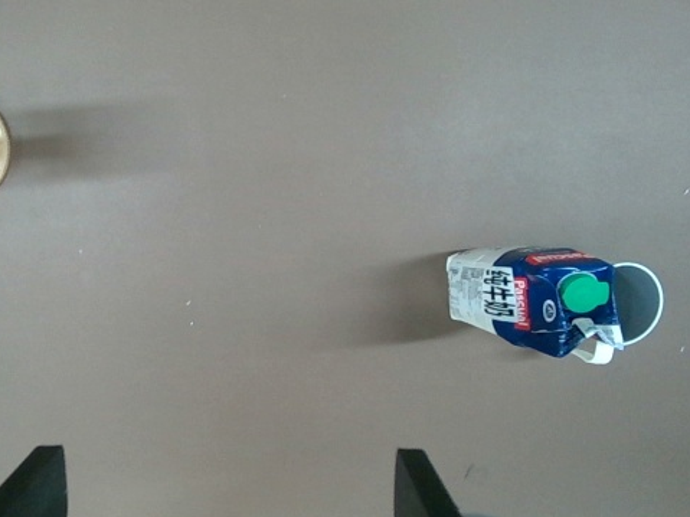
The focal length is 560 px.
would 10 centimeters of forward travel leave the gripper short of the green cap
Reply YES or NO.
YES
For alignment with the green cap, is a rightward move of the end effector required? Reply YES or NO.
YES
